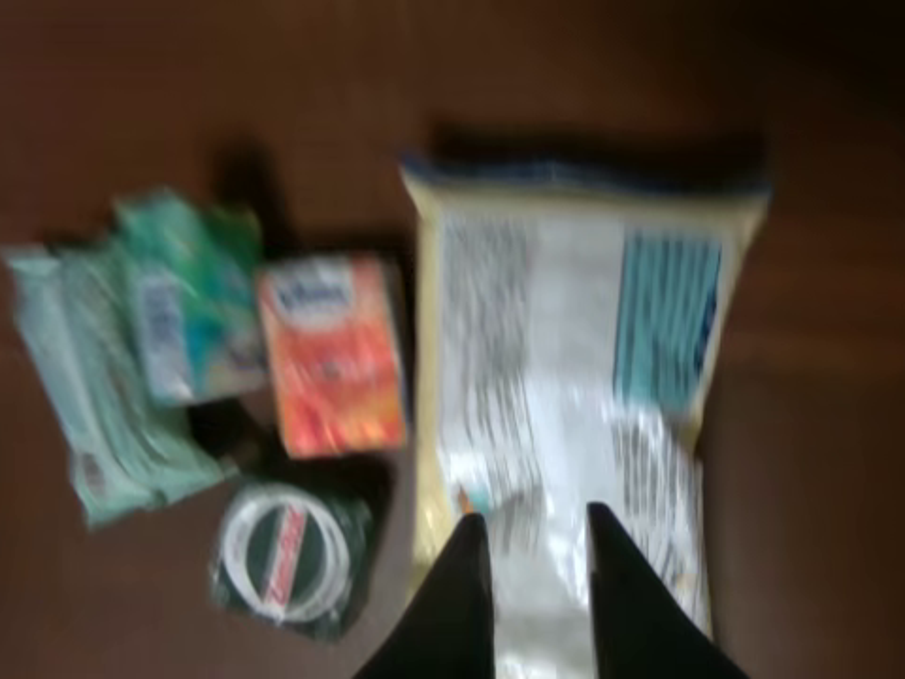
(1) Does the green packet at 193,246 need to be pushed right or left to be horizontally centred in the photo?
Solution: right
(2) Should the orange packet at 327,300 go left or right, in this view, to end up in line with the gripper?
Solution: right
(3) Will the fingertips go beyond the orange packet at 327,300 if the gripper is pushed forward 6.3 centimeters?
Solution: no
